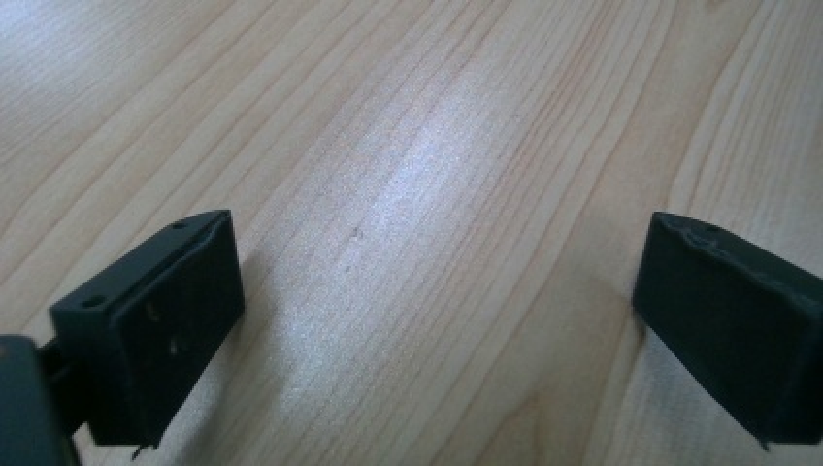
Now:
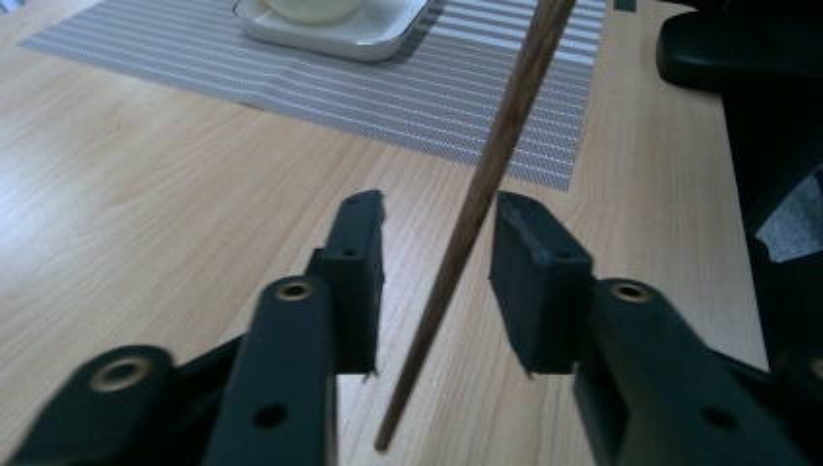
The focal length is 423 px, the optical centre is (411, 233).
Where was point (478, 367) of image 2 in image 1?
[585, 112]
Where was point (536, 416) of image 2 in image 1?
[662, 186]
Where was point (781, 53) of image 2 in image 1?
out of view
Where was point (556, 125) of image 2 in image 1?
out of view
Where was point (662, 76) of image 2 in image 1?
out of view
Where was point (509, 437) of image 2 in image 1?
[617, 204]
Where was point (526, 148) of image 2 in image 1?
out of view
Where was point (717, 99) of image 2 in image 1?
out of view
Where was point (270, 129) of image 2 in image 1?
out of view
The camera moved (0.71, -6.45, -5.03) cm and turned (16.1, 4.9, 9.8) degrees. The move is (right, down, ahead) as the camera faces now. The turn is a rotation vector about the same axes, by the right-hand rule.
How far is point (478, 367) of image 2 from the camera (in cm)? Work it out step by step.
Match in image 1: (585, 112)
Lens distortion: small
With the camera's turn undone = (585, 112) rotated by (-16.1, -4.9, -9.8) degrees = (526, 213)
Shift in y = 213 - 367 = -154 px
Pixels from centre = 213 - 233 = -20 px
Depth = (focal length * move down - pixels from centre * move ahead) / shift = (423 * (-6.45) - (-20) * (-5.03)) / (-154) = (-2728.35 - 100.6) / (-154) = -2828.95 / (-154) = 18.4 cm
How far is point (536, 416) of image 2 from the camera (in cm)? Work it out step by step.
Match in image 1: (662, 186)
Lens distortion: small
With the camera's turn undone = (662, 186) rotated by (-16.1, -4.9, -9.8) degrees = (613, 267)
Shift in y = 267 - 416 = -149 px
Pixels from centre = 267 - 233 = 34 px
Depth = (focal length * move down - pixels from centre * move ahead) / shift = (423 * (-6.45) - 34 * (-5.03)) / (-149) = (-2728.35 - (-171.02)) / (-149) = -2557.33 / (-149) = 17.2 cm
